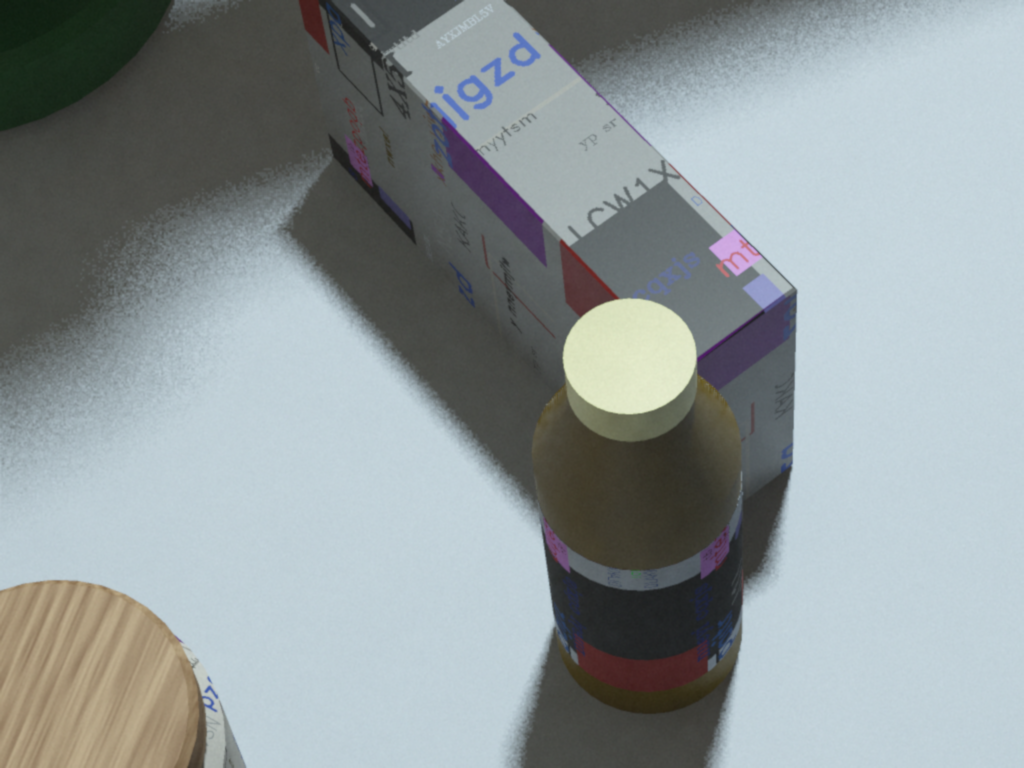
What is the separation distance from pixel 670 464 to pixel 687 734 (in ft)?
0.403

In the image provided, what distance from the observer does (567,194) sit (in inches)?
29.43

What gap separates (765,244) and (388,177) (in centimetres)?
11.0

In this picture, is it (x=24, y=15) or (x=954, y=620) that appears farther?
(x=24, y=15)

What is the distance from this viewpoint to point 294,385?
0.835 meters

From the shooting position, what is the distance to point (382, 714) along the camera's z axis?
30.86 inches

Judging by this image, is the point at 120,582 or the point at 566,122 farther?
the point at 120,582

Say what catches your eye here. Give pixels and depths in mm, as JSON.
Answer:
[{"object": "box", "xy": [547, 198], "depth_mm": 747}]

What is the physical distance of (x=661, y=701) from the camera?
2.531 ft

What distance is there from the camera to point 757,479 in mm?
802

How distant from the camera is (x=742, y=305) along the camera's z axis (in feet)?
2.388

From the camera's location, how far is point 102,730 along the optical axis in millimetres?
648

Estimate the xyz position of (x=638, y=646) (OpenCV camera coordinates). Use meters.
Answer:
(0.032, 0.066, 0.741)

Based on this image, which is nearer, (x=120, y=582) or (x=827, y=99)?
(x=120, y=582)

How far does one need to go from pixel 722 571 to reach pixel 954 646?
0.297 ft

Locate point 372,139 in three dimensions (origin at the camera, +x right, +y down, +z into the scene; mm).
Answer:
(-39, -69, 826)

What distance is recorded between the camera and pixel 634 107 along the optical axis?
874mm

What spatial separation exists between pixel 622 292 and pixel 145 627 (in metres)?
0.153
